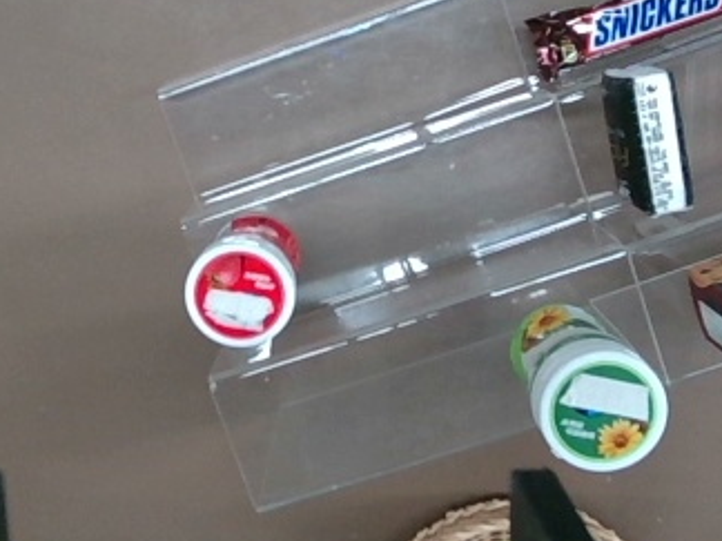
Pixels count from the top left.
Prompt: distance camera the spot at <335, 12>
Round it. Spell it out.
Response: Fifty-four centimetres

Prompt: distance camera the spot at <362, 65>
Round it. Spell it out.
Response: Fifty-four centimetres

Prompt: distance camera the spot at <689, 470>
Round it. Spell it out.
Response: Sixty centimetres

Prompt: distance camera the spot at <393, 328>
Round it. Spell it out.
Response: Fifty-two centimetres

